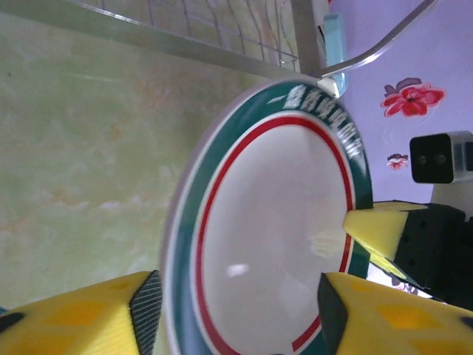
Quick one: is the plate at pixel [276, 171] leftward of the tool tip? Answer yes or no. no
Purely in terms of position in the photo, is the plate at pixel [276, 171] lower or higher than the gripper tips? higher
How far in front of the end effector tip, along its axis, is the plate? 82 mm
